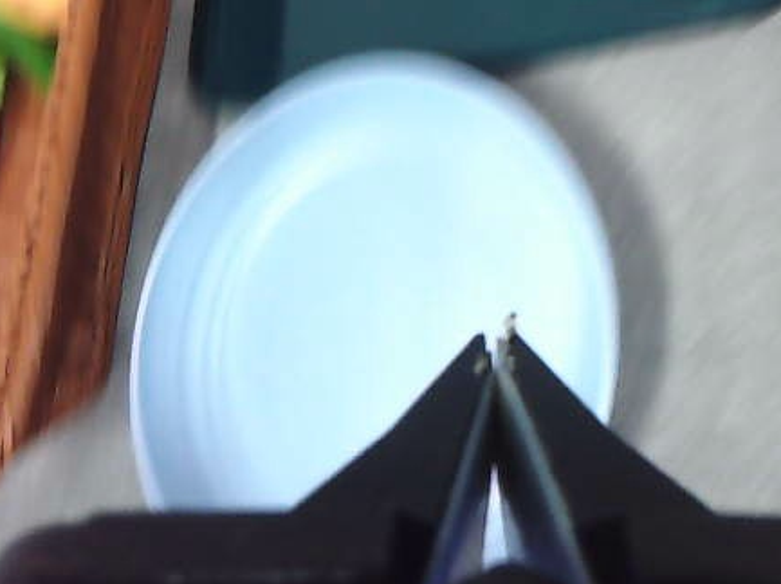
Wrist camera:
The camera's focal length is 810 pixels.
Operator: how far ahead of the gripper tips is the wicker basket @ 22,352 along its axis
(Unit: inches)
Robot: 6.1 in
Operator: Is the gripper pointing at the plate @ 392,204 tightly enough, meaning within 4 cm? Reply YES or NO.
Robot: NO
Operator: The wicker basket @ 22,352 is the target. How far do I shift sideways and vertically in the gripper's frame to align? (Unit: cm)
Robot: Left: 17.5 cm; down: 9.0 cm
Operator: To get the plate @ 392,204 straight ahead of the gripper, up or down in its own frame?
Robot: Down
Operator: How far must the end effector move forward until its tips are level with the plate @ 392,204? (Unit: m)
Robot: 0.186 m
